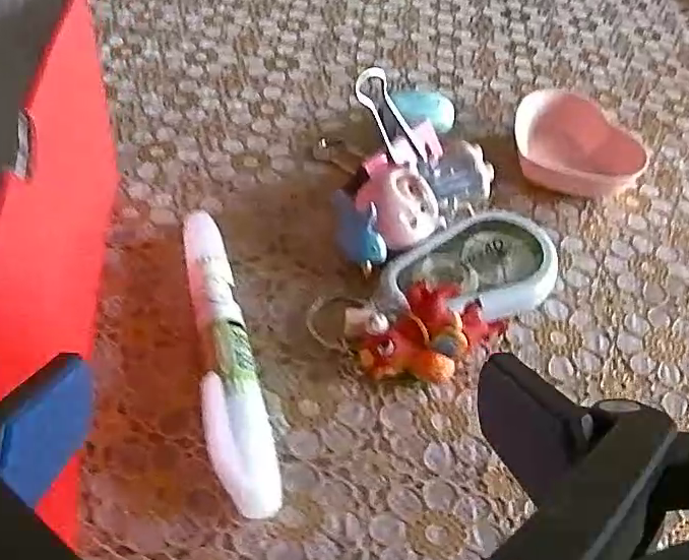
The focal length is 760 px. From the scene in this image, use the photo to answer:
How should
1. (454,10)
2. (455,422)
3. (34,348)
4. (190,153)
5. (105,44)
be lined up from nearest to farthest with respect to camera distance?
(34,348)
(455,422)
(190,153)
(105,44)
(454,10)

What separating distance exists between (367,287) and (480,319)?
0.186 feet

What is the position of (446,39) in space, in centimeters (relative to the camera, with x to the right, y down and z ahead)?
(6.6, -15.0, 46.0)

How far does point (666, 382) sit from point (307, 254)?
16.4 centimetres

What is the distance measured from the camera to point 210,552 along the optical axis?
24.0 centimetres

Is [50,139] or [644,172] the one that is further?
[644,172]

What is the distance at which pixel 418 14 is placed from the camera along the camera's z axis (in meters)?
0.48

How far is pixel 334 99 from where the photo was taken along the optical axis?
0.41m

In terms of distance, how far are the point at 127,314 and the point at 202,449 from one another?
7.1 cm

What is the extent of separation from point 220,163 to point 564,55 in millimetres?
235

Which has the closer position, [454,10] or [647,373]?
[647,373]

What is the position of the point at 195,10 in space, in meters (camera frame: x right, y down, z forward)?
(-0.097, -0.176, 0.473)

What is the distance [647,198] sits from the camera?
0.37m

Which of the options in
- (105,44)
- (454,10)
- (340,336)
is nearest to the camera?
(340,336)

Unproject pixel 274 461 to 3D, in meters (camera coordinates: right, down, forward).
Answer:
(-0.022, 0.061, 0.250)

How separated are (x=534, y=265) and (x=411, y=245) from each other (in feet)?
0.17

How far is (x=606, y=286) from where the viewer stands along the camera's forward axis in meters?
0.33

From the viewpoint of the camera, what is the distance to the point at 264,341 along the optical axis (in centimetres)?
30.0

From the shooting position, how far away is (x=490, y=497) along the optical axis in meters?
0.26

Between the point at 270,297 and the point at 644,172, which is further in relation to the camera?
the point at 644,172

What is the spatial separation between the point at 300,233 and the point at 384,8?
0.22 meters

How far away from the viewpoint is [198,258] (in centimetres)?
30.5

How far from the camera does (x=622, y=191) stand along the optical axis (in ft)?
1.22
